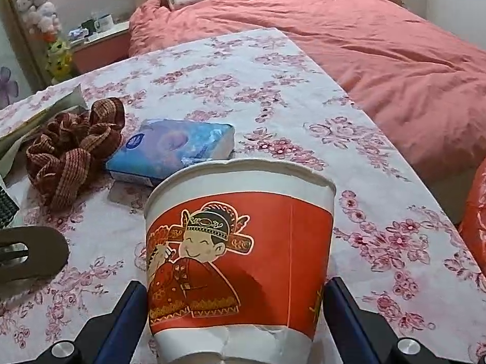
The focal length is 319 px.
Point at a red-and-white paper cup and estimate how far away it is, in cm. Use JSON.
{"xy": [240, 269], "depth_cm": 9.9}
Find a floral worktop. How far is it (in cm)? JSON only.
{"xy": [387, 240], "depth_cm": 14.8}
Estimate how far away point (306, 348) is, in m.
0.094
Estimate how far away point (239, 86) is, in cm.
27.3
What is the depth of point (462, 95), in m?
0.650
